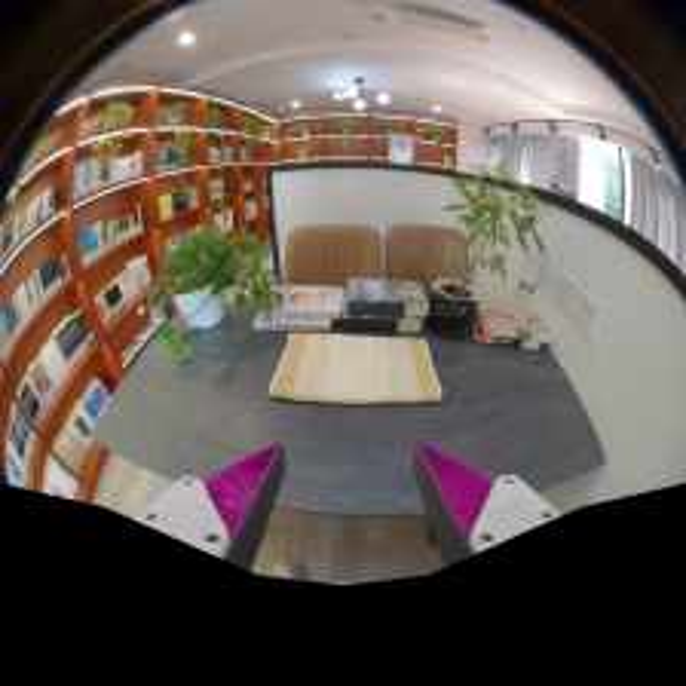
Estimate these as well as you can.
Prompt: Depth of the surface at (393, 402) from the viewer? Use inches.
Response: ~19.6 in.

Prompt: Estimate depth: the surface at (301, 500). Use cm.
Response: ~34.6 cm.

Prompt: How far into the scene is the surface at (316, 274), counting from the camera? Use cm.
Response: ~115.3 cm.

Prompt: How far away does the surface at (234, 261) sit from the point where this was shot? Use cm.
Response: ~62.3 cm.

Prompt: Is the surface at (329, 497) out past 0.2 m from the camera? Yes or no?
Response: Yes.

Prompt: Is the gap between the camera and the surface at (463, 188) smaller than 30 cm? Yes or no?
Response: No.

